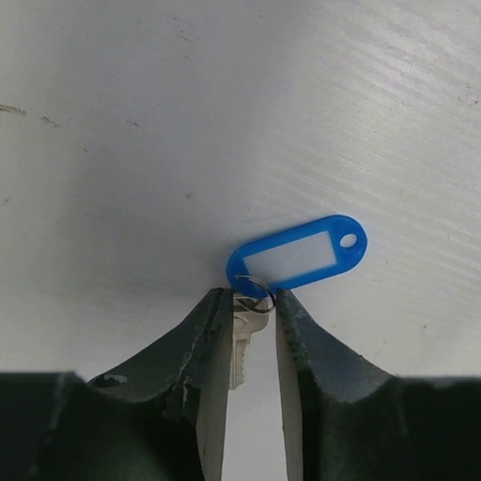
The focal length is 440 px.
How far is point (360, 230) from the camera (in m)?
0.14
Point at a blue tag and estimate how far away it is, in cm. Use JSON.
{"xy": [304, 255], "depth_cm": 14.9}
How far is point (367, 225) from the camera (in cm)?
14.4
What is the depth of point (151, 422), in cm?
4.6
